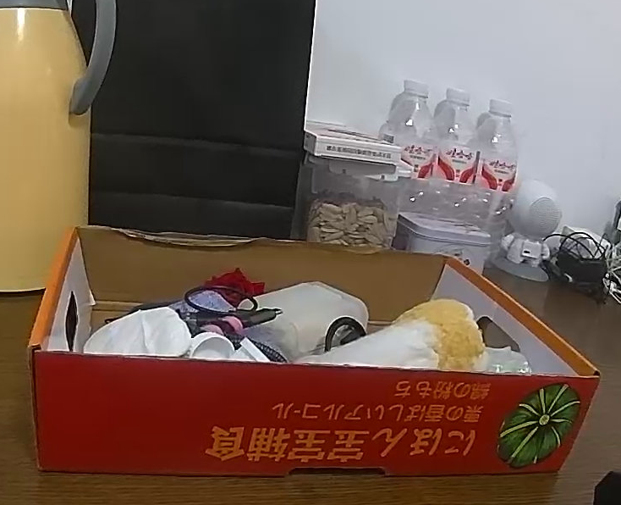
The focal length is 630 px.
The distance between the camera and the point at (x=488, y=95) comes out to 0.839 meters.
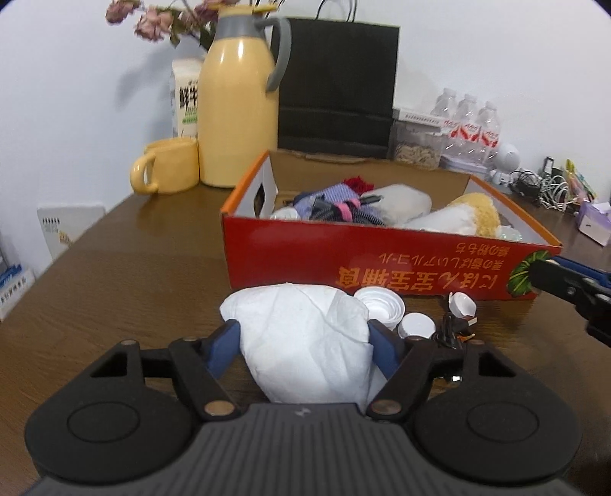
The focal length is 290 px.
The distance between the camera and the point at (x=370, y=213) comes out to 0.291 meters.
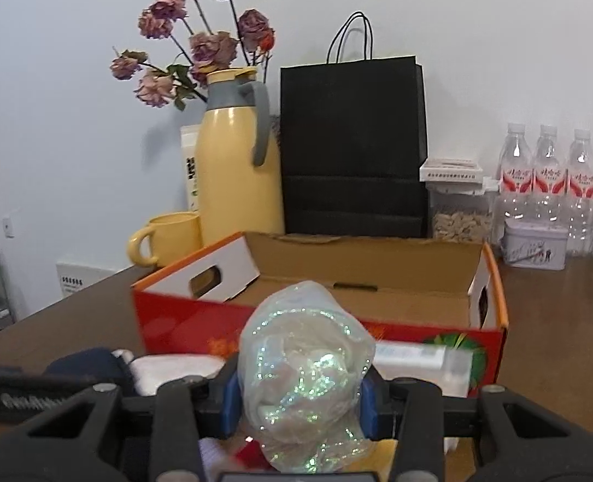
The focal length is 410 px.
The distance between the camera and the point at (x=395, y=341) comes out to 0.275 meters.
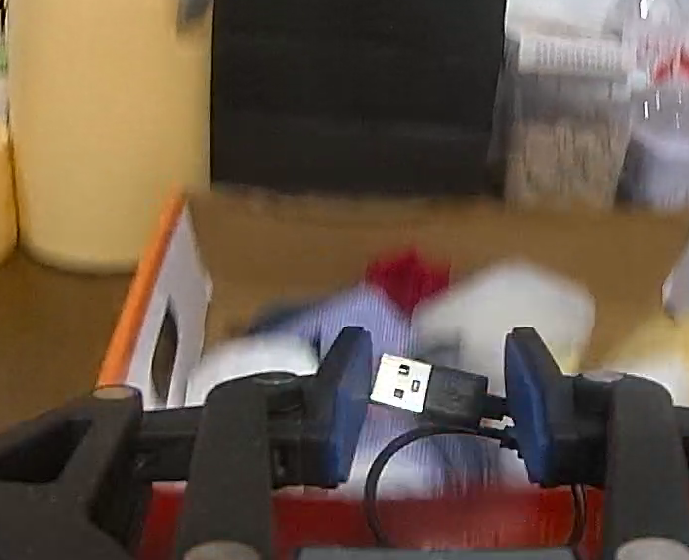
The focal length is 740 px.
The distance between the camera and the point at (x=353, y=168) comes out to 0.592 meters.
